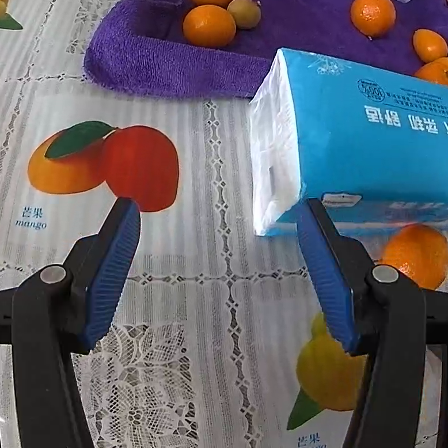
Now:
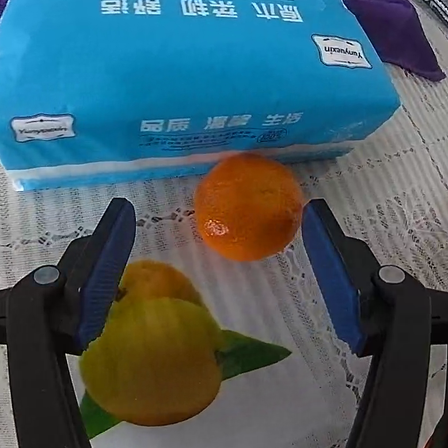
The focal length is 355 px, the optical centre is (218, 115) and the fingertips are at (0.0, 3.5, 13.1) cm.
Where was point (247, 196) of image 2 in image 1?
[427, 253]
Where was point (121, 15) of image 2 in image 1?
[379, 124]
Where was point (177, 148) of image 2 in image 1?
[393, 217]
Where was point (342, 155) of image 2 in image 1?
out of view
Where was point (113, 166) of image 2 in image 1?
[348, 225]
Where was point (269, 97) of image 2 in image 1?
out of view
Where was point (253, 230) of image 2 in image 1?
[428, 276]
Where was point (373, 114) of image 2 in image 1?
out of view
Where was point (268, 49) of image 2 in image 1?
out of view
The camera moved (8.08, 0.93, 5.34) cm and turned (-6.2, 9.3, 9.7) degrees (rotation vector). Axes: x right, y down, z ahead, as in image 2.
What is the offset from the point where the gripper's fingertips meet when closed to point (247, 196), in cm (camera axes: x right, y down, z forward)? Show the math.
In image 1: (427, 253)
Lens distortion: too large to triangulate
Depth by eye ≈ 11.8 cm
Right of the camera = (x - centre x) · depth / focal length = (247 - 218) · 11.8 / 355 = 1.0 cm
Down from the camera = (y - centre y) · depth / focal length = (196 - 115) · 11.8 / 355 = 2.7 cm
Offset = (right, down, depth) - fingertips = (1.0, 2.7, 11.8) - (0.0, 3.5, 13.1) = (1.0, -0.8, -1.3) cm
Is that point where the fingertips would close? maybe
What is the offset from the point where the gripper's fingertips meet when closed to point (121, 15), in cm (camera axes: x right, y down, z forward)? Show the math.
In image 1: (379, 124)
Lens distortion: too large to triangulate
Depth by eye ≈ 11.2 cm
Right of the camera ≈ -3.3 cm
Down from the camera ≈ -3.3 cm
Offset = (right, down, depth) - fingertips = (-3.3, -3.3, 11.2) - (0.0, 3.5, 13.1) = (-3.3, -6.8, -1.9) cm
Is that point where the fingertips would close? no
